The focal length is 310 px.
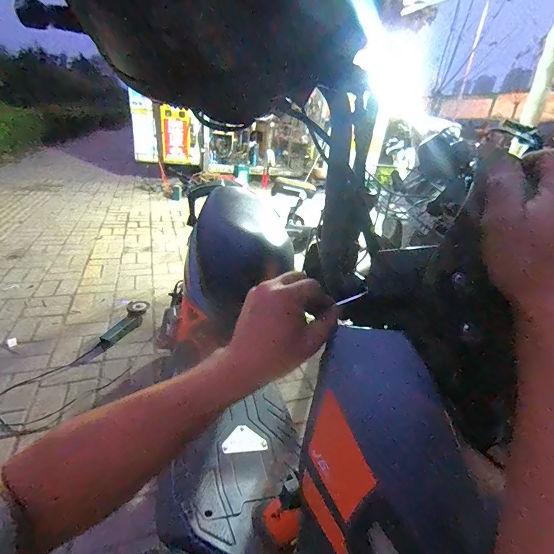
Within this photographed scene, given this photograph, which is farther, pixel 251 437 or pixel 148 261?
pixel 148 261

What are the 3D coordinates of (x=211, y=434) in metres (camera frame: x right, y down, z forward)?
(-0.144, 0.344, 0.688)

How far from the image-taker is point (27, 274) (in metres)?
1.83

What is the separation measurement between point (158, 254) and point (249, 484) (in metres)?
1.92

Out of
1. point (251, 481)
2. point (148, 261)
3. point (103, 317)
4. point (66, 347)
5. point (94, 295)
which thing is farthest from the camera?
point (148, 261)

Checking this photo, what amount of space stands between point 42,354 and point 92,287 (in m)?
0.54

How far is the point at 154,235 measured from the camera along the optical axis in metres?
2.58

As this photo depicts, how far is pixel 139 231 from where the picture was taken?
2.59 metres

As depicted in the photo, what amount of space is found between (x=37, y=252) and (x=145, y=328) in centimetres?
123.5

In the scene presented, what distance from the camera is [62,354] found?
1.29 metres

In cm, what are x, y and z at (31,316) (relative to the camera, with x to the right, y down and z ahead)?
(-116.3, 18.5, 149.2)

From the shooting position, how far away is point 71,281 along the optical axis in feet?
5.91

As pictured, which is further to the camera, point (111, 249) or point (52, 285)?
point (111, 249)

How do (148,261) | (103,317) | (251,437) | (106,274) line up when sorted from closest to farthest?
(251,437)
(103,317)
(106,274)
(148,261)

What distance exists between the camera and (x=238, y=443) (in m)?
0.70

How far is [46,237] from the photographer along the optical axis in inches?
90.96

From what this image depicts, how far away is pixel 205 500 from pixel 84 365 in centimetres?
95.1

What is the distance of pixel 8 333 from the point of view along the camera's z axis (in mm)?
1374

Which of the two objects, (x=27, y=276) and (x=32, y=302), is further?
(x=27, y=276)

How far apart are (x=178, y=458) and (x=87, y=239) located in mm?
2217

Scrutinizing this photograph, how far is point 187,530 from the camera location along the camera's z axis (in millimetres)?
513

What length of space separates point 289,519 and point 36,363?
4.020ft

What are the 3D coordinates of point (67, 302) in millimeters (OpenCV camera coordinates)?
(-1090, 133, 1635)
